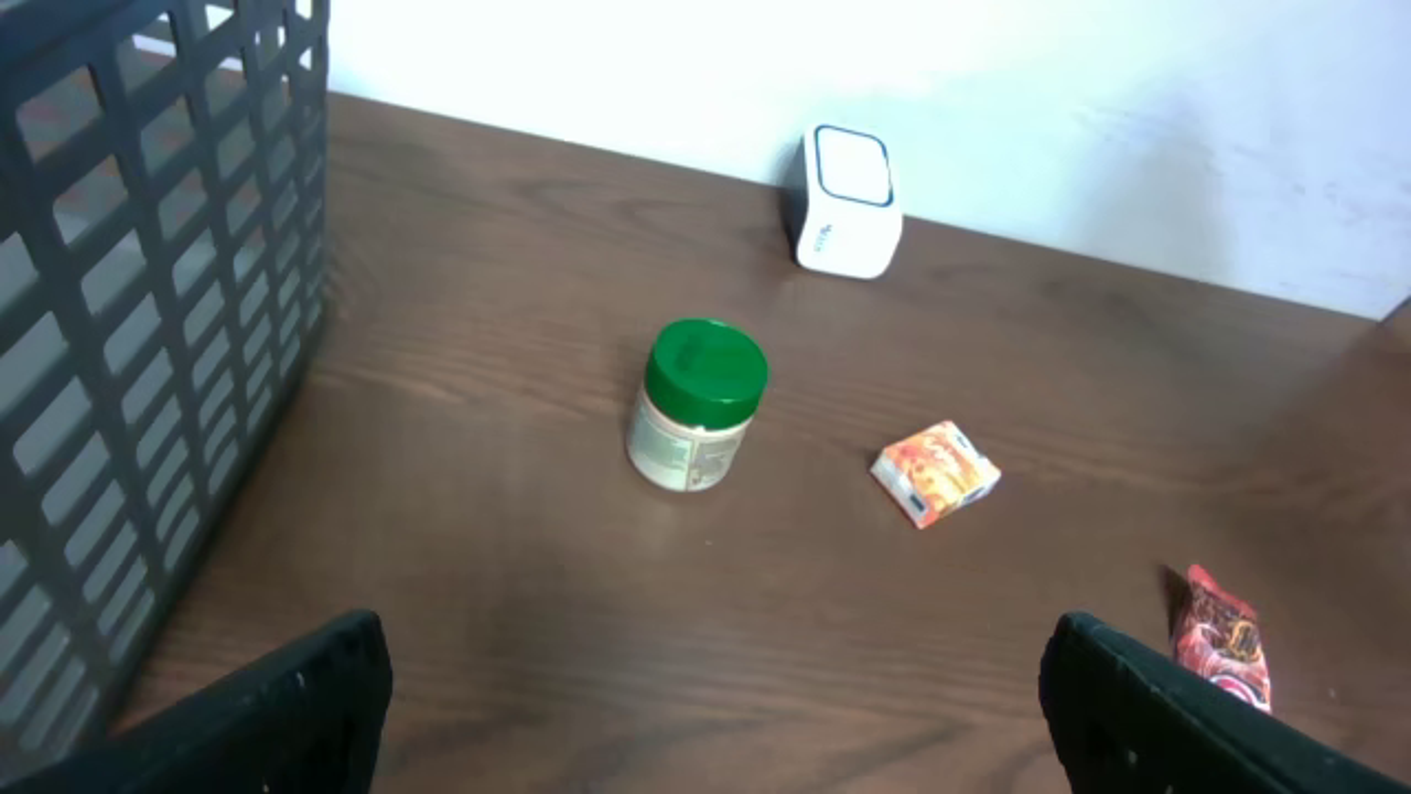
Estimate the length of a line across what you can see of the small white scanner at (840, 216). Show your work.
True size ≈ 12.9 cm
Opposite edges: (832, 271), (855, 130)
Apparent size = √((855 - 832)² + (271 - 130)²) = 143 px
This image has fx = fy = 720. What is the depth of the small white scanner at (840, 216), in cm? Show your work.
Depth = focal length · true size / apparent size = 720 · 12.9 / 143 = 65.0 cm
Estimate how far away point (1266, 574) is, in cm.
52.1
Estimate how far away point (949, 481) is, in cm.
45.4
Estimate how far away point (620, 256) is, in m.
0.565
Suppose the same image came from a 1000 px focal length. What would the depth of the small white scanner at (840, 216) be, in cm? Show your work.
Depth = focal length · true size / apparent size = 1000 · 12.9 / 143 = 90.2 cm
